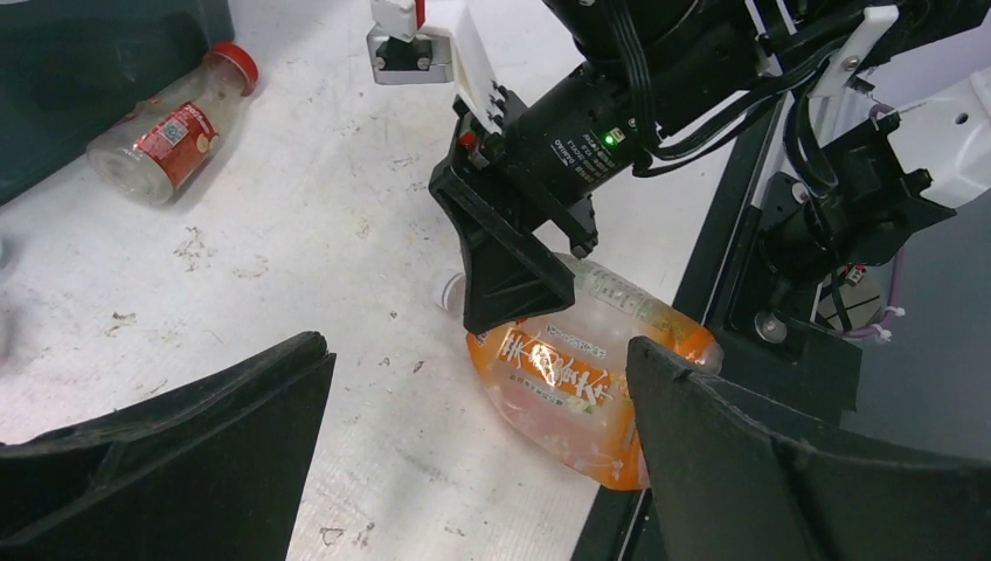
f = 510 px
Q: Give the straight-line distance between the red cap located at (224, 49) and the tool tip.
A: The gap is 40 cm.
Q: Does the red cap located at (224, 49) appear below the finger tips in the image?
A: No.
